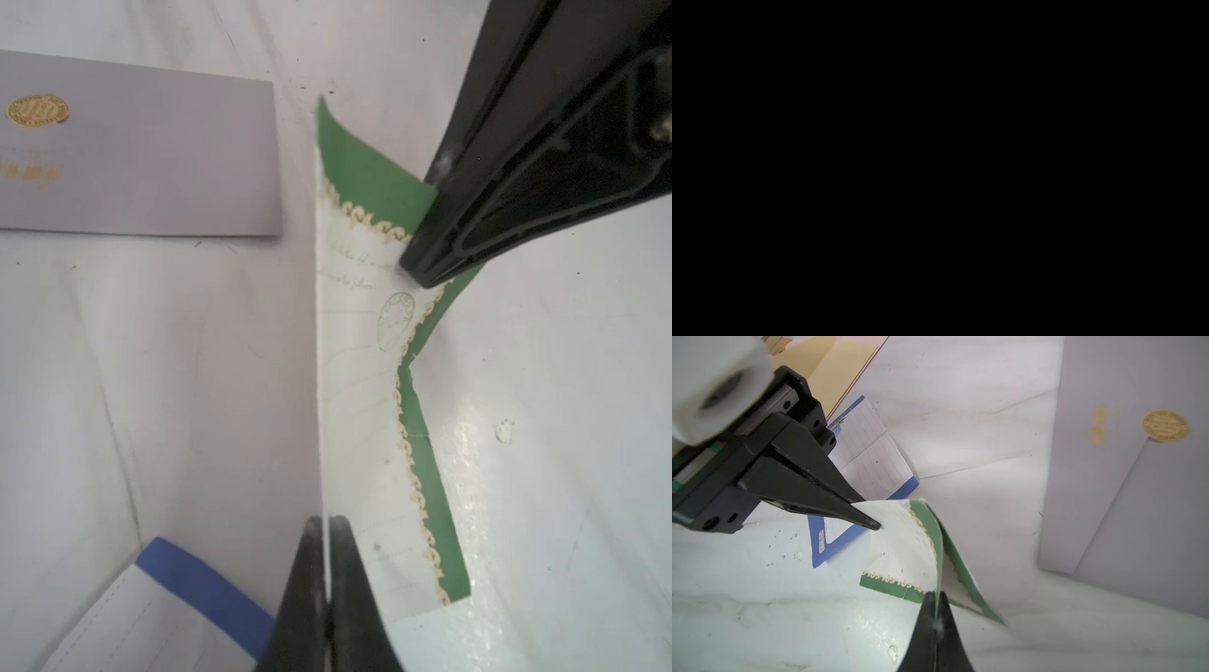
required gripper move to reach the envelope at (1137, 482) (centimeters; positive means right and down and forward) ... [14, -4, 6]
